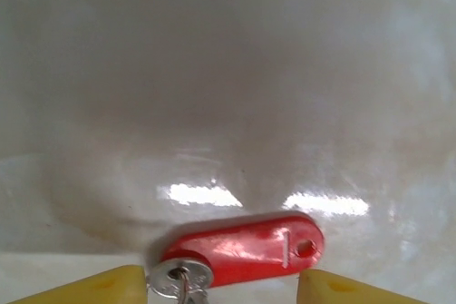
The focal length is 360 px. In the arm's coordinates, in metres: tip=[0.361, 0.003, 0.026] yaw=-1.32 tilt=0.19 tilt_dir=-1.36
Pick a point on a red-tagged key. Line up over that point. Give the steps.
Red-tagged key: pixel (244, 251)
Going straight down, the gripper lands at: (216, 258)
Offset right in the image ≈ 0.008 m
Offset up in the image ≈ 0.001 m
Image right, in the arm's axes = (cos(yaw), sin(yaw)) = (cos(-1.32), sin(-1.32)) = (0.248, -0.969)
Image up, in the arm's axes = (-sin(yaw), cos(yaw)) = (0.969, 0.248)
Move = offset right × image right + offset up × image up = 0.008 × (0.248, -0.969) + 0.001 × (0.969, 0.248) = (0.003, -0.008) m
Target = tip + move = (0.361, 0.003) + (0.003, -0.008) = (0.364, -0.005) m
Distance to move = √(0.003² + (-0.008)²) = 0.009 m
Lined up before moving (within 0.02 m)? 0.009 < 0.02, so yes
